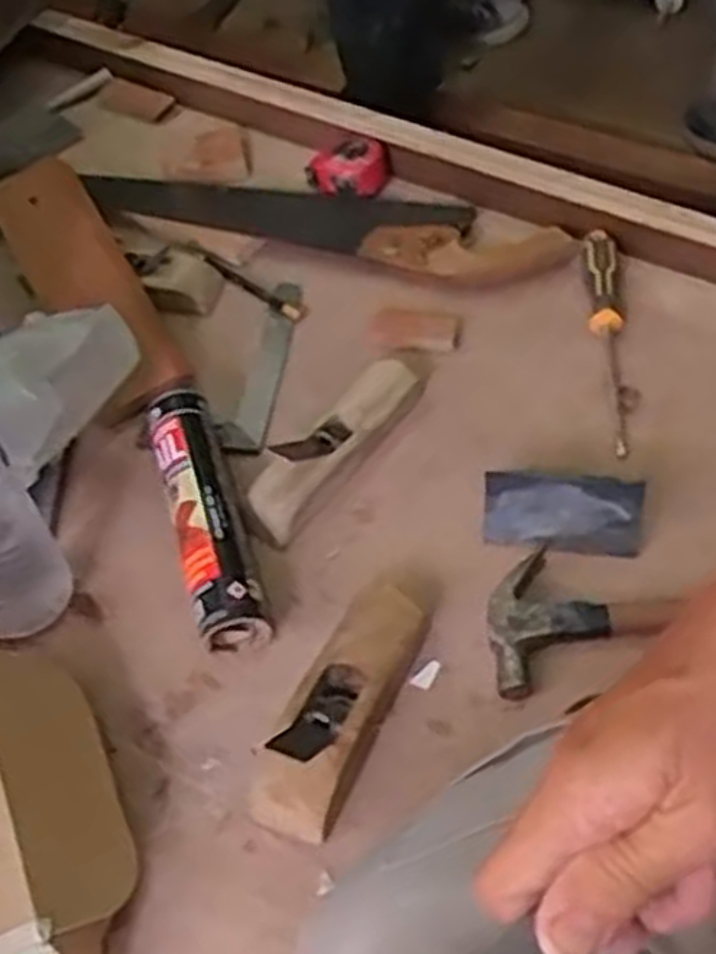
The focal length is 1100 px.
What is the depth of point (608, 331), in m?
0.911
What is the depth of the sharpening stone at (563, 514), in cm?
80.4
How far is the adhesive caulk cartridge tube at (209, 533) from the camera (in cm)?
82.0
